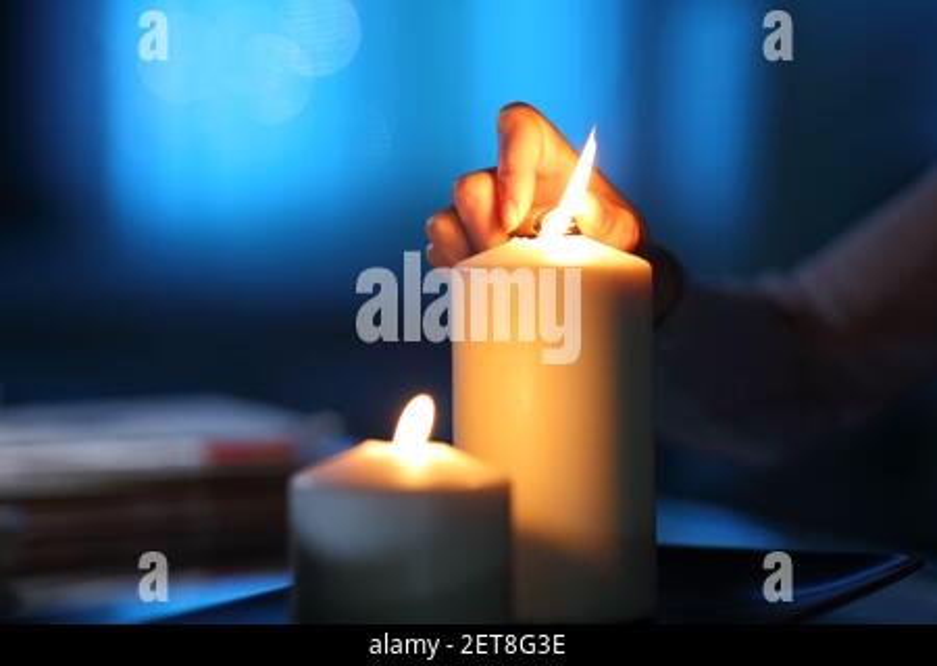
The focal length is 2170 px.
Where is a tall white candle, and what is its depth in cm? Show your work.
Pixel: (565, 427)
Edges: (586, 152), (590, 619)
Apparent span = √((590 - 586)² + (619 - 152)²) = 467 px
True span ≈ 16.0 cm
Distance = focal length × true span / apparent span = 2170 × 16.0 / 467 = 74.3 cm
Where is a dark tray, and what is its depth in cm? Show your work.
Pixel: (681, 590)
Edges: (163, 621), (919, 565)
Apparent span = √((919 - 163)² + (621 - 565)²) = 758 px
True span ≈ 28.5 cm
Distance = focal length × true span / apparent span = 2170 × 28.5 / 758 = 81.6 cm
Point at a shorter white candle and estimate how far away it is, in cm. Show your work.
Pixel: (400, 533)
Edges: (292, 538), (509, 529)
Apparent span = √((509 - 292)² + (538 - 529)²) = 217 px
True span ≈ 6.9 cm
Distance = focal length × true span / apparent span = 2170 × 6.9 / 217 = 69.0 cm
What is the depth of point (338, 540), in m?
0.69
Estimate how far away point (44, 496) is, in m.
1.00
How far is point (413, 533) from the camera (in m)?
0.69
